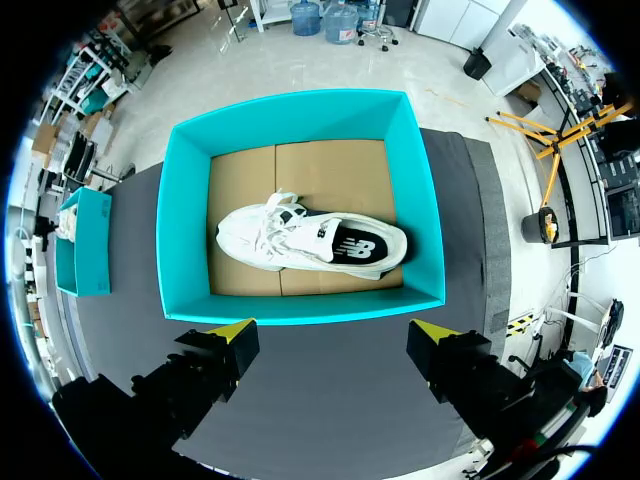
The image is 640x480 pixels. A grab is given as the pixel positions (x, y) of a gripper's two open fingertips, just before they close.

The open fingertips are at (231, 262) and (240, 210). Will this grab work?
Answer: No

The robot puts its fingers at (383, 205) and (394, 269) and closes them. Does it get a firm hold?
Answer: No

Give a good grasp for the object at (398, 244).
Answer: [[320, 275], [326, 207]]

